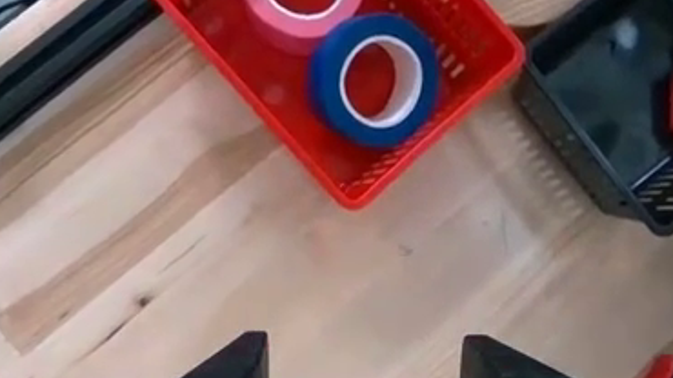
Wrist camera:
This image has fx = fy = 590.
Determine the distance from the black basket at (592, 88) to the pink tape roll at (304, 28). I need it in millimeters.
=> about 165 millimeters
